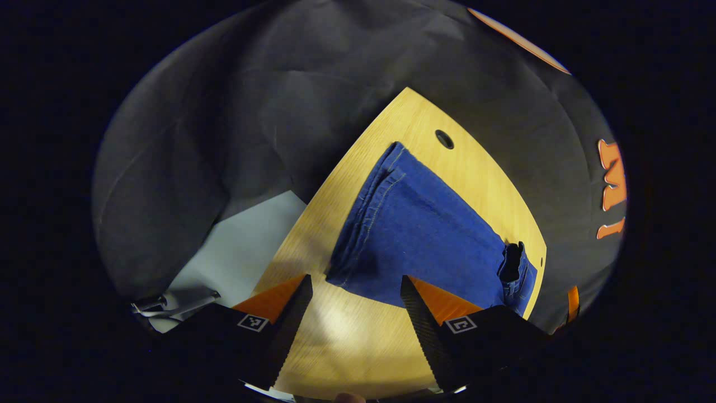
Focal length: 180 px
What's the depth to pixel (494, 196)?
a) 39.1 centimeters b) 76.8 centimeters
a) 39.1 centimeters

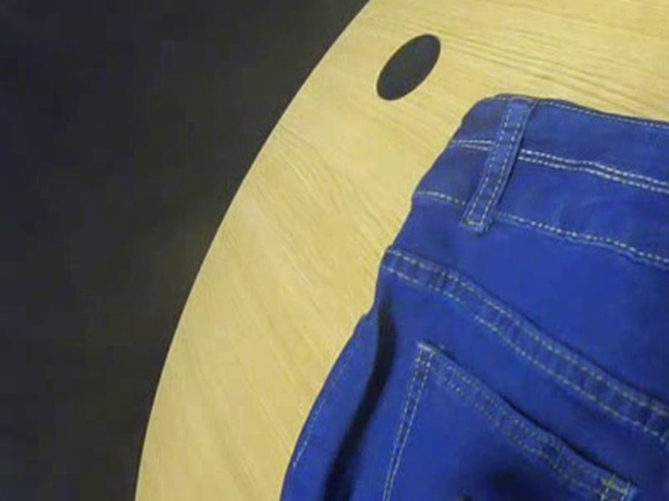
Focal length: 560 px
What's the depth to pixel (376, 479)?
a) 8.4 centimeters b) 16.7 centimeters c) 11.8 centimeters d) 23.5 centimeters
d) 23.5 centimeters

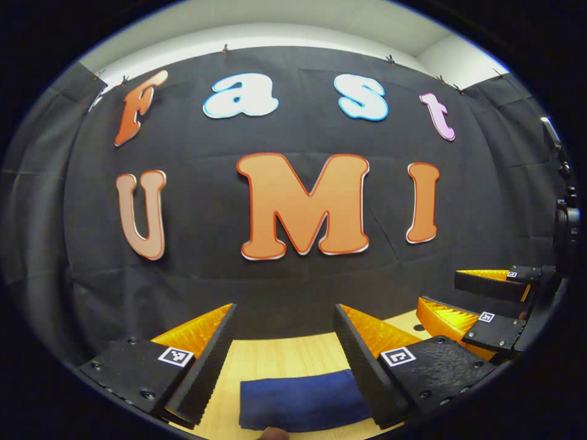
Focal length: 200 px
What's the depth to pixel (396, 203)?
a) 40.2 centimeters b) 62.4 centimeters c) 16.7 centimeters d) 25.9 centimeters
b) 62.4 centimeters

